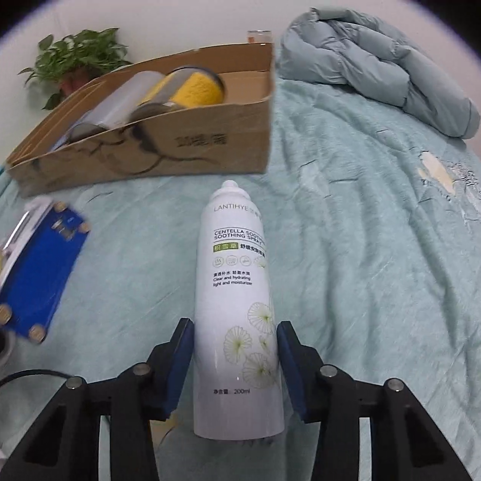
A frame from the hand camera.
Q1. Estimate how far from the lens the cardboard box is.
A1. Maybe 0.186 meters.

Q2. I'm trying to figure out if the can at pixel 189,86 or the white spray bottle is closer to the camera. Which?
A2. Going with the white spray bottle.

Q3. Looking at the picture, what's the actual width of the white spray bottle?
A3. Around 0.039 meters across.

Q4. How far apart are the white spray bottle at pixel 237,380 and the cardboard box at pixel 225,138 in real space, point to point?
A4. I get 0.186 meters.

